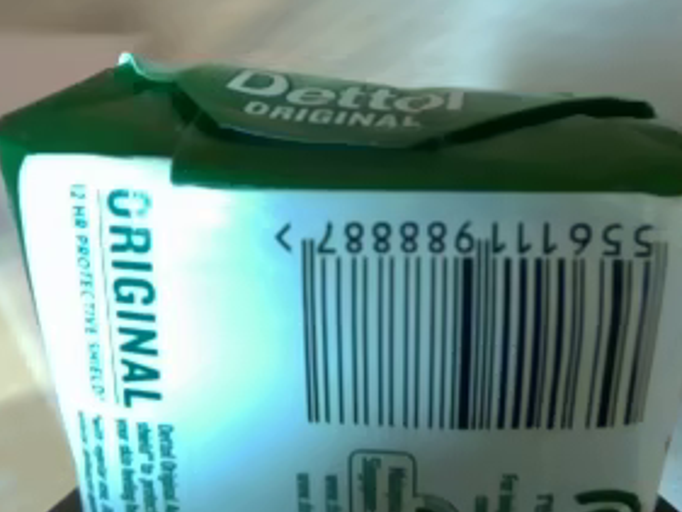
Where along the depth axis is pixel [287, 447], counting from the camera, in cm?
about 6.5 cm
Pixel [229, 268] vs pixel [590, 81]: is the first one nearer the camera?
yes
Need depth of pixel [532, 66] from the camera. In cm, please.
about 25.6 cm
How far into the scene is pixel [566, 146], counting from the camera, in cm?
about 6.2 cm
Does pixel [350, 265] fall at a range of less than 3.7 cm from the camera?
no
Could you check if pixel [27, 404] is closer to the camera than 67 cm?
yes
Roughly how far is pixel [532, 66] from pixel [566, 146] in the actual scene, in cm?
about 20.7 cm
